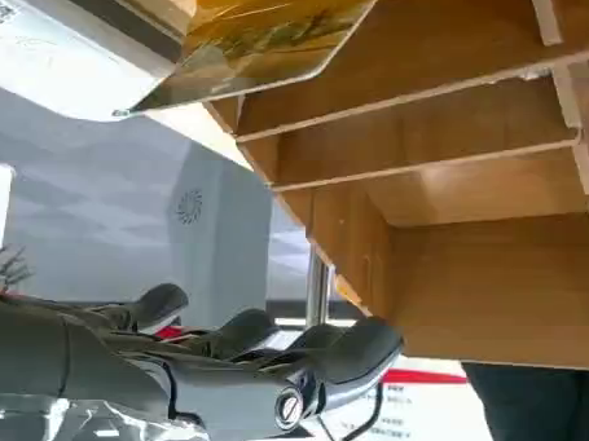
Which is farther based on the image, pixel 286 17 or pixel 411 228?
pixel 411 228

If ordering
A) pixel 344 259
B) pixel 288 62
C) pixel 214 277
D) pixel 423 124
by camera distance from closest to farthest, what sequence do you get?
1. pixel 288 62
2. pixel 423 124
3. pixel 344 259
4. pixel 214 277

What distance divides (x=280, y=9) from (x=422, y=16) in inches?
1.58

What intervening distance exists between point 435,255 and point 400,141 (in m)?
0.098

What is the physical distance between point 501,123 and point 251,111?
77 mm

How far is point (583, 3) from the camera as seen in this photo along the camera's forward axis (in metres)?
0.134

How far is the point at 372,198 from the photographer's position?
0.870ft

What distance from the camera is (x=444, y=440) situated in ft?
15.893

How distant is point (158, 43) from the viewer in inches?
9.83

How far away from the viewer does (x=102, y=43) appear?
0.753 ft

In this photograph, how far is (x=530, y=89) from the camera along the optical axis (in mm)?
160

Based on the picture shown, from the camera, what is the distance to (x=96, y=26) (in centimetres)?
22.6

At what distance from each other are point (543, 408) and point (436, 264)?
0.542 meters

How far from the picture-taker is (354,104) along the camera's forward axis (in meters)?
0.163

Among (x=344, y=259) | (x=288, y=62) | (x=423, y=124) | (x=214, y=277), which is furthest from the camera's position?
(x=214, y=277)

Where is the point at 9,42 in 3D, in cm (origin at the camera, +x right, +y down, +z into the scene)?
(-12.4, -7.8, 22.9)

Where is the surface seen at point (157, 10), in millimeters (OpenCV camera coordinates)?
(-63, -97, 249)

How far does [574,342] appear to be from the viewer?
22.4 centimetres

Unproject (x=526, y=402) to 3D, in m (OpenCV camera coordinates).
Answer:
(0.274, 0.219, 0.708)

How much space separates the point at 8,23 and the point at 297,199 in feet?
0.457

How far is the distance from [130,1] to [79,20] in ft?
0.100

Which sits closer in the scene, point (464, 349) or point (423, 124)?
point (423, 124)
